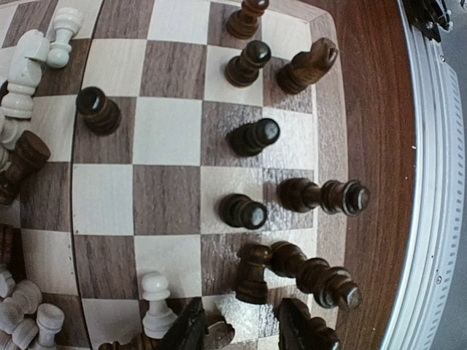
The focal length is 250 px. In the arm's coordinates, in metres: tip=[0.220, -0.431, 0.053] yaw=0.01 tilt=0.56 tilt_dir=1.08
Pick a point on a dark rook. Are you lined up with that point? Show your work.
Dark rook: at (252, 274)
Spot straight below the gripper: (236, 300)
Offset right in the picture ≈ 0.007 m
Offset up in the picture ≈ 0.012 m
Picture right, in the arm's axes = (cos(yaw), sin(yaw)) = (cos(0.01), sin(0.01)) = (1.000, 0.010)
Picture up, in the arm's axes = (-sin(yaw), cos(yaw)) = (-0.010, 1.000)
Move = offset right · picture right + offset up · picture up = 0.007 · (1.000, 0.010) + 0.012 · (-0.010, 1.000) = (0.007, 0.012) m
New position = tip + move = (0.220, -0.431) + (0.007, 0.012) = (0.227, -0.419) m
Distance to move = √(0.007² + 0.012²) = 0.014 m
Lined up (within 0.02 m)? 0.014 < 0.02, so yes
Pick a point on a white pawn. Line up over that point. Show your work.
White pawn: at (154, 294)
Spot straight below the gripper: (236, 300)
Offset right in the picture ≈ -0.036 m
Offset up in the picture ≈ 0.006 m
Picture right, in the arm's axes = (cos(yaw), sin(yaw)) = (cos(0.01), sin(0.01)) = (1.000, 0.010)
Picture up, in the arm's axes = (-sin(yaw), cos(yaw)) = (-0.010, 1.000)
Move = offset right · picture right + offset up · picture up = -0.036 · (1.000, 0.010) + 0.006 · (-0.010, 1.000) = (-0.036, 0.006) m
New position = tip + move = (0.220, -0.431) + (-0.036, 0.006) = (0.184, -0.425) m
Distance to move = √((-0.036)² + 0.006²) = 0.036 m
Lined up already (within 0.02 m)? 0.036 ≥ 0.02, so no
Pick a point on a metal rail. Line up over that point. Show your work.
Metal rail: at (430, 182)
Spot straight below the gripper: (236, 300)
Offset right in the picture ≈ 0.216 m
Offset up in the picture ≈ 0.059 m
Picture right, in the arm's axes = (cos(yaw), sin(yaw)) = (cos(0.01), sin(0.01)) = (1.000, 0.010)
Picture up, in the arm's axes = (-sin(yaw), cos(yaw)) = (-0.010, 1.000)
Move = offset right · picture right + offset up · picture up = 0.216 · (1.000, 0.010) + 0.059 · (-0.010, 1.000) = (0.215, 0.061) m
New position = tip + move = (0.220, -0.431) + (0.215, 0.061) = (0.435, -0.370) m
Distance to move = √(0.215² + 0.061²) = 0.223 m
Lined up already (within 0.02 m)? 0.223 ≥ 0.02, so no
